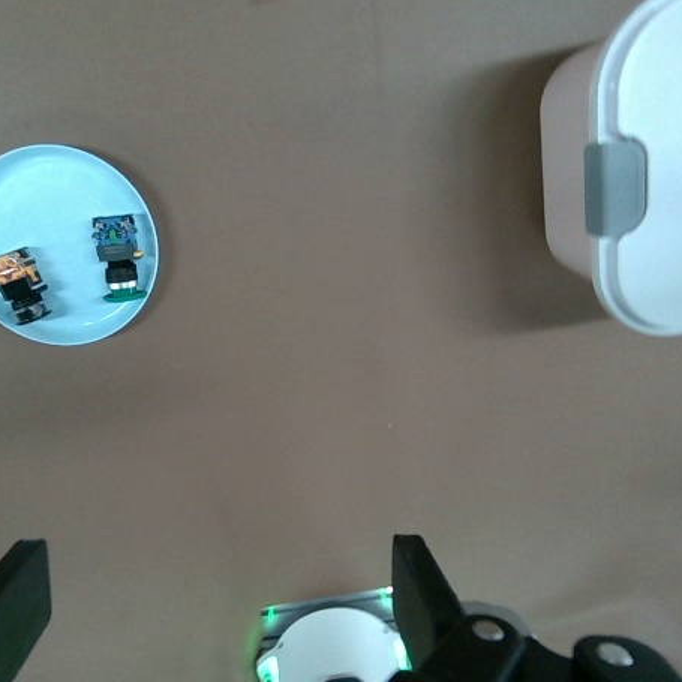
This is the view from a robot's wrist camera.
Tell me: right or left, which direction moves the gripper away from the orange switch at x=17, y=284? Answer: right
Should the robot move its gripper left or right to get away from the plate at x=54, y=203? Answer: right
